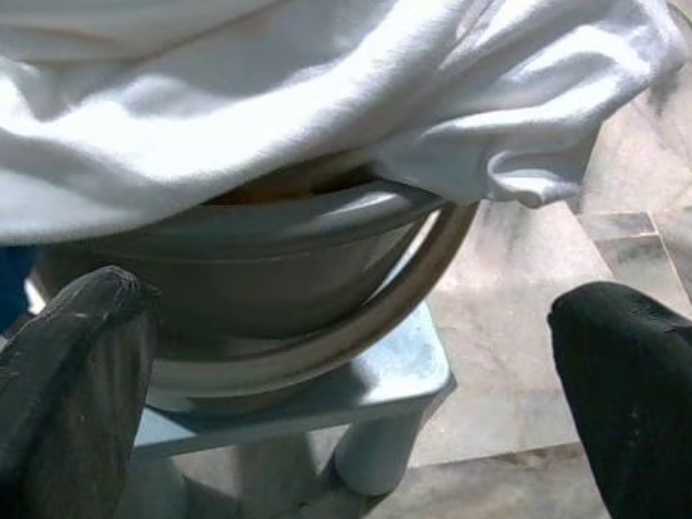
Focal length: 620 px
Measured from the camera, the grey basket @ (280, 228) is 19.5 cm away.
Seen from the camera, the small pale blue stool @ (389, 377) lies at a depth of 48.3 cm.
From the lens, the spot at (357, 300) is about 32.2 cm away.
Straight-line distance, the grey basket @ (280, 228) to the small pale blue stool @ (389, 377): 31.0 cm.
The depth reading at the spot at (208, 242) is 19.2 cm.
